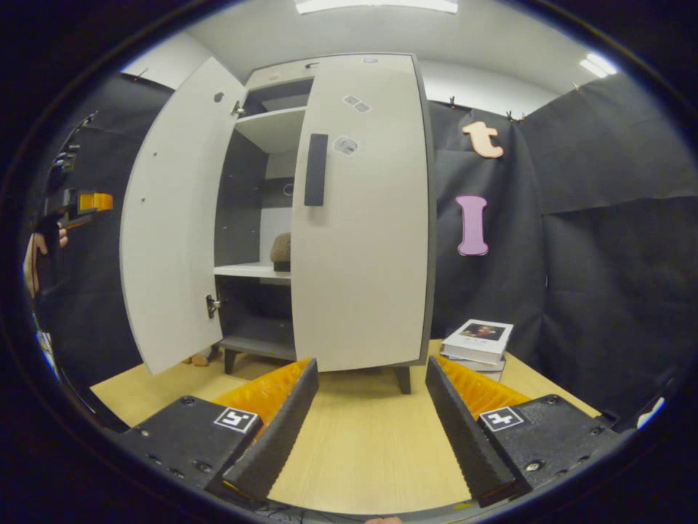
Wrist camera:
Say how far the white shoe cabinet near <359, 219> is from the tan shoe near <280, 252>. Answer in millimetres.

174 millimetres or so.

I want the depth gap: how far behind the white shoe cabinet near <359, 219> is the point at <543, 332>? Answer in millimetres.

371 millimetres farther.

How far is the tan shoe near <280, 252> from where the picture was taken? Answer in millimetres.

I'd estimate 456 millimetres.

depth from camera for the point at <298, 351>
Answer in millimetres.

460 millimetres or so.

